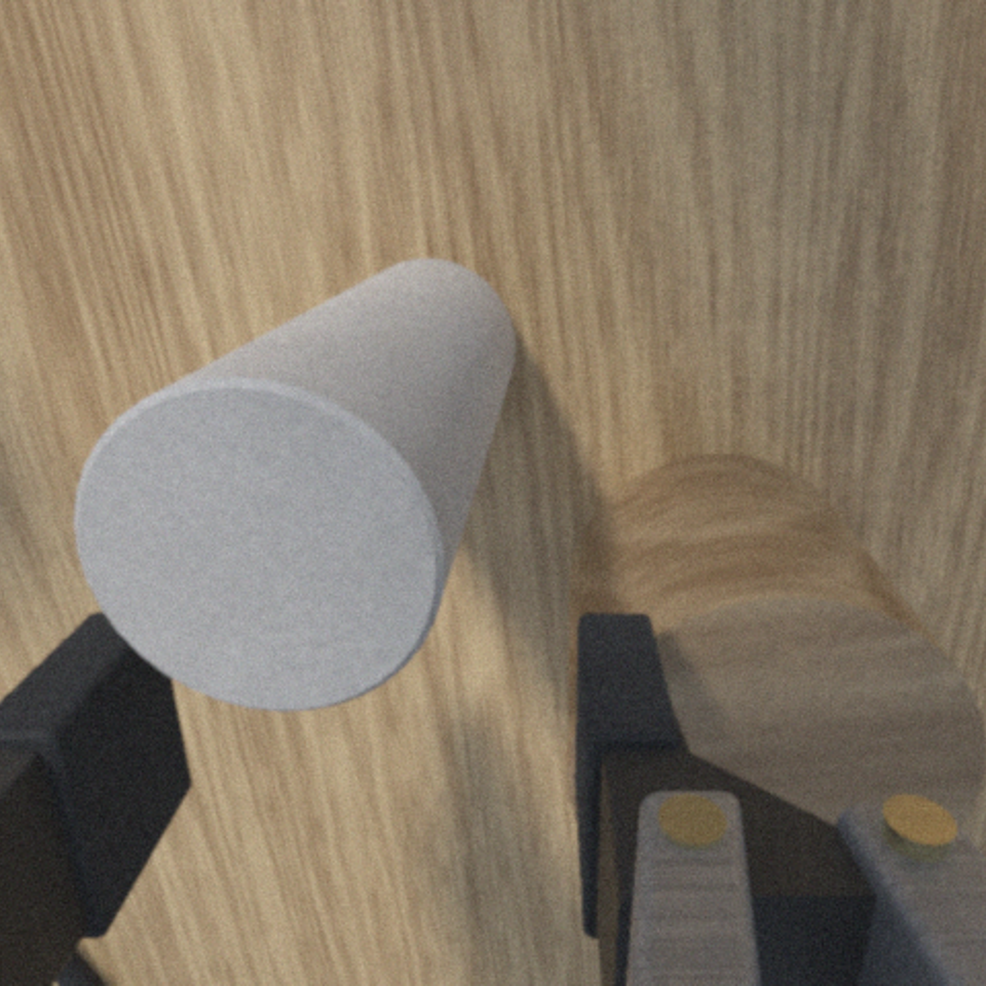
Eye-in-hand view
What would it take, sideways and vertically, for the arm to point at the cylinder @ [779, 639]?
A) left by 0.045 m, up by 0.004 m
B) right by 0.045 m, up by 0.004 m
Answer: B) right by 0.045 m, up by 0.004 m
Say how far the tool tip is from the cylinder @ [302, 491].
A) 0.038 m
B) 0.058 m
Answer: A) 0.038 m
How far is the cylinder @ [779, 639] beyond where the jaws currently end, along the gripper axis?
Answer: 0.007 m
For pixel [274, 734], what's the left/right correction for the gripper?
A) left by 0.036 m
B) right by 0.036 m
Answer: A) left by 0.036 m
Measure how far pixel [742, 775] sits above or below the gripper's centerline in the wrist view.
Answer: down by 0.016 m
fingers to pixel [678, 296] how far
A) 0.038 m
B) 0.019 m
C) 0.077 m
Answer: C) 0.077 m
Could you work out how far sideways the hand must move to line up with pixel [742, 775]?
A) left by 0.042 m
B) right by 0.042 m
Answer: B) right by 0.042 m
